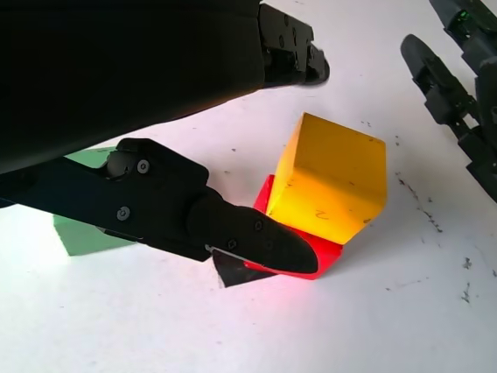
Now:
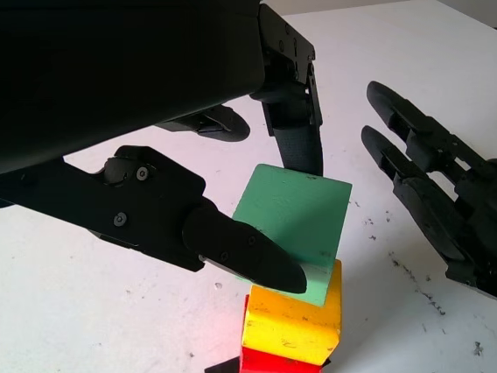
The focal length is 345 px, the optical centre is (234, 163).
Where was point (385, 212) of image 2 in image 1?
[395, 136]
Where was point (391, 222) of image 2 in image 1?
[400, 146]
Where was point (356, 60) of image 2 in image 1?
out of view
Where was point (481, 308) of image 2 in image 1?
[474, 231]
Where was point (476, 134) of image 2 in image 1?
hidden
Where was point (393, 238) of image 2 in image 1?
[401, 160]
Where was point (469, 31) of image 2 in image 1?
out of view
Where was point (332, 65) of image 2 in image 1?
out of view
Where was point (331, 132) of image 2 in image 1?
[348, 54]
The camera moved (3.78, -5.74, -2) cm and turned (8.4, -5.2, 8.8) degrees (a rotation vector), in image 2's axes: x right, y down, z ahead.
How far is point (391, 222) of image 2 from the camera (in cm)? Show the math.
Same point in image 1: (400, 146)
Lens distortion: small
With the camera's turn undone = (400, 146) rotated by (-8.4, 5.2, -8.8) degrees = (439, 168)
Disparity in y = 168 - 222 = -54 px
Pixels from centre = 168 - 163 = 5 px
Depth = (focal length * move down - pixels from centre * move ahead) / disparity = (345 * (-5.74) - 5 * (-2)) / (-54) = (-1980.3 - (-10)) / (-54) = -1970.3 / (-54) = 36.5 cm
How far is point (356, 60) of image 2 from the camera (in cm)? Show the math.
Same point in image 1: out of view, so can't triangulate
Depth by eye: about 60.1 cm
